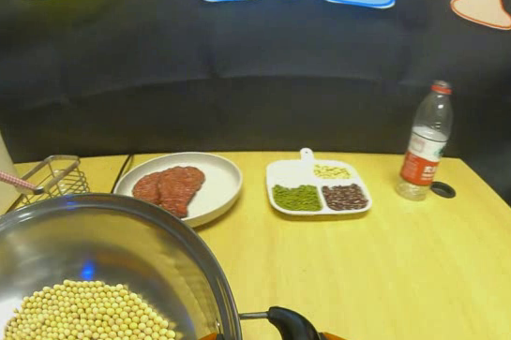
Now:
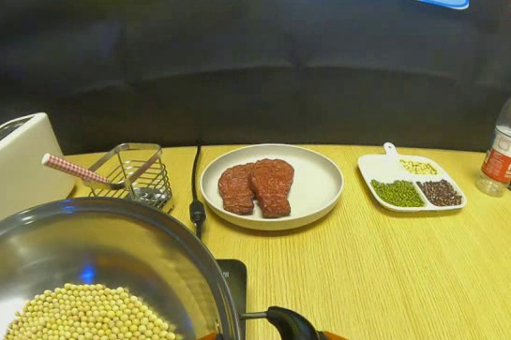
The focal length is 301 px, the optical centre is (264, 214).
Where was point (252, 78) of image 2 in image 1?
[174, 91]
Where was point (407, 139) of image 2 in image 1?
[328, 143]
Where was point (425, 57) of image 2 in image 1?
[343, 61]
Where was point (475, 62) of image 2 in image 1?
[402, 63]
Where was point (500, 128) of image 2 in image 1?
[415, 129]
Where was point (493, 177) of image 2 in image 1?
[410, 180]
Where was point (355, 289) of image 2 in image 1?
hidden
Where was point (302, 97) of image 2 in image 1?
[220, 107]
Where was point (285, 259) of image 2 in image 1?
hidden
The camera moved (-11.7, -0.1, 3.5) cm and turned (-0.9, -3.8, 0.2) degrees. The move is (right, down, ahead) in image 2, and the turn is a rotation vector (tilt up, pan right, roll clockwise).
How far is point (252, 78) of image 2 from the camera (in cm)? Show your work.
In image 1: (174, 91)
Lens distortion: too large to triangulate
Depth ≈ 48.5 cm
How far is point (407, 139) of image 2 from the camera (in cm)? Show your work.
In image 1: (328, 143)
Lens distortion: too large to triangulate
Depth ≈ 54.1 cm
